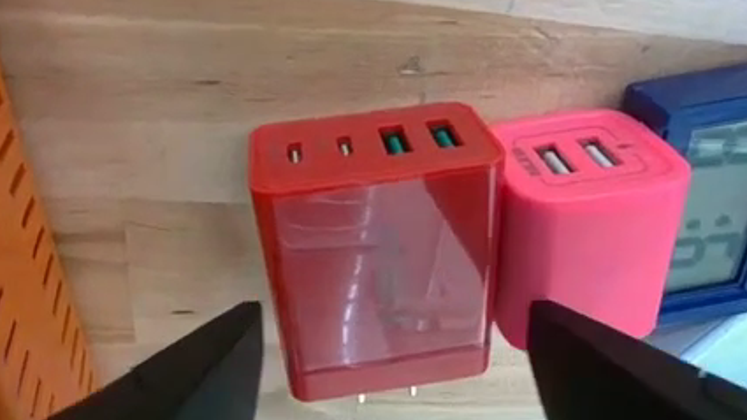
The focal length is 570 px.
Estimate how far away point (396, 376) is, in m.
0.12
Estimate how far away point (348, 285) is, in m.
0.11
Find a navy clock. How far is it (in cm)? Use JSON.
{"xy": [732, 180], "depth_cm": 12.1}
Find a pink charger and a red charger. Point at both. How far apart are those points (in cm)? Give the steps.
Pink charger: pixel (589, 243), depth ≈ 10.1 cm
Red charger: pixel (375, 259), depth ≈ 10.5 cm
Gap in the image plane ≈ 3.8 cm
Depth gap = 10.5 - 10.1 = 0.4 cm
Straight-line distance = sqrt(gap in the image plane^2 + depth gap^2) = sqrt(3.8^2 + 0.4^2) = 3.8 cm
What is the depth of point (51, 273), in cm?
11.6
